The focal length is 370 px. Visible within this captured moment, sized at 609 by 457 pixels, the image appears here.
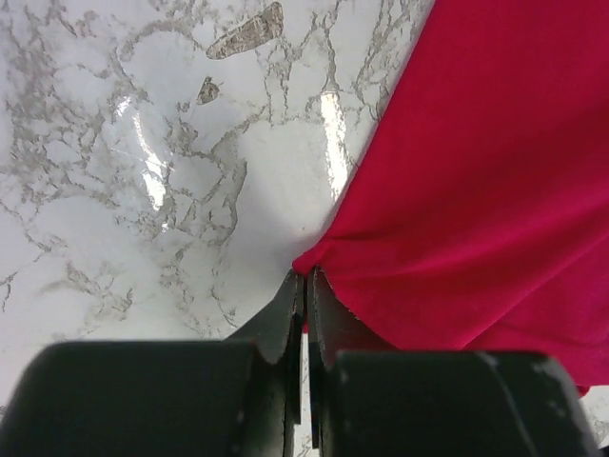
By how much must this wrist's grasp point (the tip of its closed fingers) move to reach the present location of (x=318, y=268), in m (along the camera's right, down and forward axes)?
(0.005, -0.004, -0.004)

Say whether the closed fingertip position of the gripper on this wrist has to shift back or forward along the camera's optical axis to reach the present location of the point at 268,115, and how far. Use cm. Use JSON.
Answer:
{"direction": "back", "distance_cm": 2.4}

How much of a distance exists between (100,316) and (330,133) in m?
0.110

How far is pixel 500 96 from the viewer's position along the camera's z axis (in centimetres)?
13.6

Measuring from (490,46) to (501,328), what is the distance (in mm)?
122

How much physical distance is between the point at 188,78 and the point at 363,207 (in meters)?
0.076

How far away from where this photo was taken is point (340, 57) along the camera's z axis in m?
0.123

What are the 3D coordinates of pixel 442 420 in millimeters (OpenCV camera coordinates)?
(11, 15, 30)

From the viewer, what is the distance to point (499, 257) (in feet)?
0.512

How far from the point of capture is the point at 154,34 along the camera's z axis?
0.357 ft

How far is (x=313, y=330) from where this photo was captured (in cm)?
8.8

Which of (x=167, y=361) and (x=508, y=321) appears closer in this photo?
(x=167, y=361)

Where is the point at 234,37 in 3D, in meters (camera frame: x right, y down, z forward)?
(-0.023, -0.059, 0.114)

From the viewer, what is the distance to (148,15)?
0.350 feet

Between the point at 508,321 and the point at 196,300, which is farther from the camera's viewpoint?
the point at 508,321

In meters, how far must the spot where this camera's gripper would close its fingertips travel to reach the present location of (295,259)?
0.008

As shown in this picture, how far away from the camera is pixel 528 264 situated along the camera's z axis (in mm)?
157

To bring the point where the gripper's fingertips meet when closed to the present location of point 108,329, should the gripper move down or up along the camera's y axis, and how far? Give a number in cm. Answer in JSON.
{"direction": "down", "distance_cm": 2.0}

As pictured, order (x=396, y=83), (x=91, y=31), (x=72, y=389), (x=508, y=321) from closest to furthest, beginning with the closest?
1. (x=72, y=389)
2. (x=91, y=31)
3. (x=396, y=83)
4. (x=508, y=321)

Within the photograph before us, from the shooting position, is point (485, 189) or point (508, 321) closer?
point (485, 189)

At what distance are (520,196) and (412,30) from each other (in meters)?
0.075

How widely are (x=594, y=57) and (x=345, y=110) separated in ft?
0.299

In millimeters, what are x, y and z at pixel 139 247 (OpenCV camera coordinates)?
(-61, 6, 133)

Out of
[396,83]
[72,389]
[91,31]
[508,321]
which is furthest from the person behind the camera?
[508,321]

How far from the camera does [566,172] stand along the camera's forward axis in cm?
14.3

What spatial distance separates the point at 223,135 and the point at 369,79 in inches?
2.10

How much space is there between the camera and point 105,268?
0.134 meters
